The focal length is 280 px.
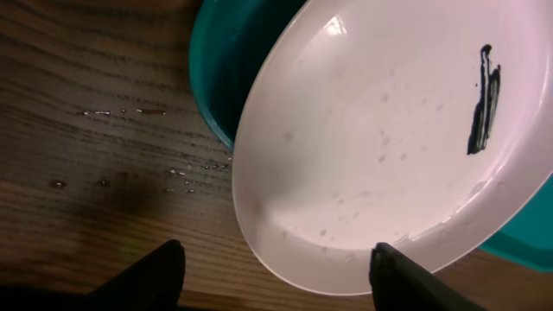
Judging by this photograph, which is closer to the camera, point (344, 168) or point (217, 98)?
point (217, 98)

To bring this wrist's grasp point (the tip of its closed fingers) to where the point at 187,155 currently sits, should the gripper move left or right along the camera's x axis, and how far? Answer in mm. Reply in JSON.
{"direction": "left", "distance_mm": 44}

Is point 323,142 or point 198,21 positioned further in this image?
point 323,142

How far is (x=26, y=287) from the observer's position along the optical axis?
6.48 inches

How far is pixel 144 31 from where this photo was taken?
0.105m

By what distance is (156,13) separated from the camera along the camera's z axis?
103 millimetres

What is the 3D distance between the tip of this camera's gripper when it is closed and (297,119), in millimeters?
53

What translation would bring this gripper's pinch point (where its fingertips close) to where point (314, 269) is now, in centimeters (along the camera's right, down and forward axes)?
(2.1, 3.0, 6.3)

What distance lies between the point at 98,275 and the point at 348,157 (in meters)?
0.166

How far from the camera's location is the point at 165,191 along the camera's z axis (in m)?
0.147

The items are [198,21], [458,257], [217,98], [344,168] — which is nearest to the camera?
[198,21]

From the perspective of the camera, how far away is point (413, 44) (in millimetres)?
113

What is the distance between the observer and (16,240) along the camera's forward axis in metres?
0.145

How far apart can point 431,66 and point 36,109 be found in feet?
0.544

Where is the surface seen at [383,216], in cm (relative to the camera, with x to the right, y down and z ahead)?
(6.1, 3.5, 16.4)

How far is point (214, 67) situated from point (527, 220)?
0.290 metres

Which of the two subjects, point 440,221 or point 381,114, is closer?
point 381,114

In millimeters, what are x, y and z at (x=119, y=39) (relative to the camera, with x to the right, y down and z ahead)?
(-60, -44, 105)

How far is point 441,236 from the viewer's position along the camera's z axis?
0.180 m

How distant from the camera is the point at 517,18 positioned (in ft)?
0.401

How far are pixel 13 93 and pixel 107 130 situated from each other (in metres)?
0.034

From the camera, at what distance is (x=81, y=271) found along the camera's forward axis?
167 millimetres

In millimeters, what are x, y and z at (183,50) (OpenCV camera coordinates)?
(-38, -42, 111)

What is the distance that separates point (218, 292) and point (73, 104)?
15.8cm

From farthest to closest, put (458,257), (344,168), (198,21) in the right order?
(458,257), (344,168), (198,21)

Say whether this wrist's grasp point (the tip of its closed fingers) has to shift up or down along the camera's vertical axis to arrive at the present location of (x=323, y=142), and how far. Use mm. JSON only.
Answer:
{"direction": "up", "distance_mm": 40}

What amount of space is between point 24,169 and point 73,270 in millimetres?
74
